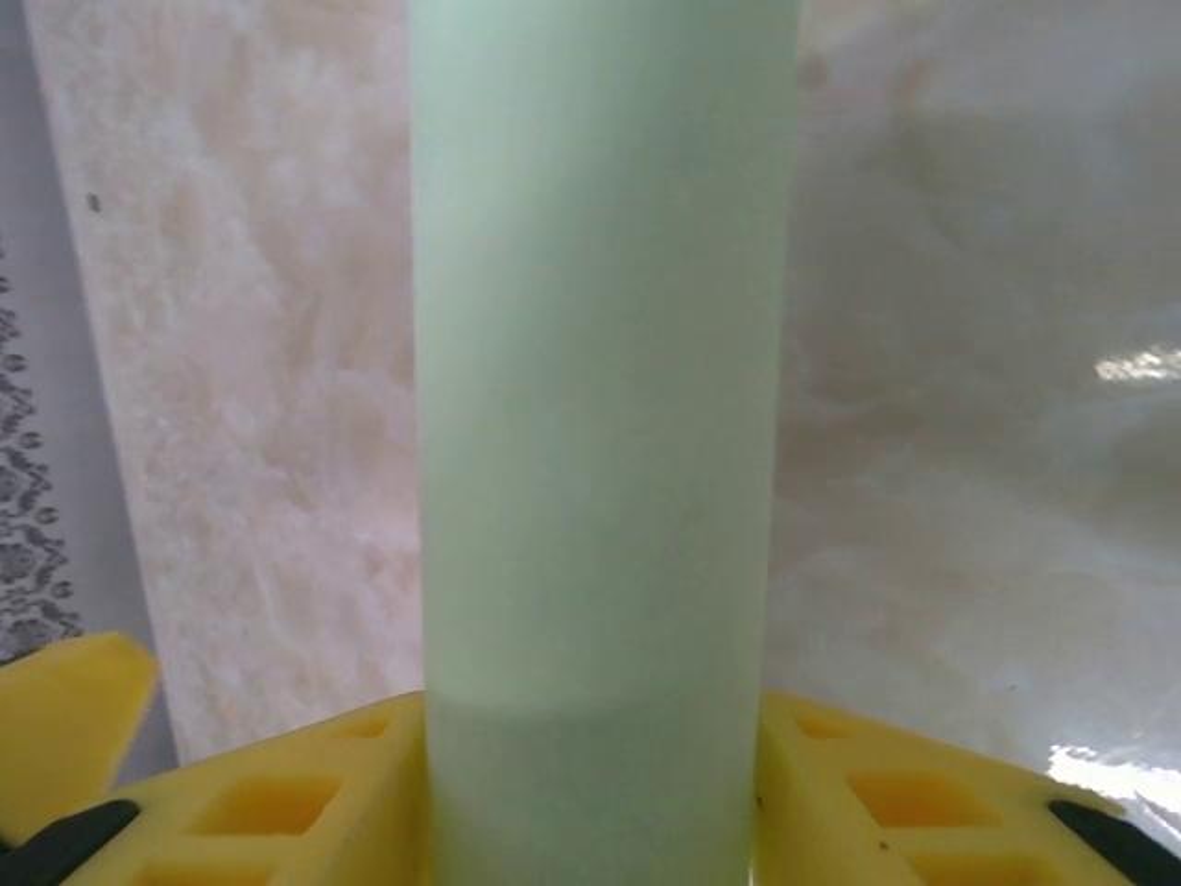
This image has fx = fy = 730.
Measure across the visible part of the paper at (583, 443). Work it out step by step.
True span ≈ 3.7 cm
Endpoints: (419, 443), (772, 443)
Span in pixels = 772 - 419 = 353 px
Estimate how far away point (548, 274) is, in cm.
6.5
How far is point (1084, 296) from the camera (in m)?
0.11
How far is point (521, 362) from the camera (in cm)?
6.7
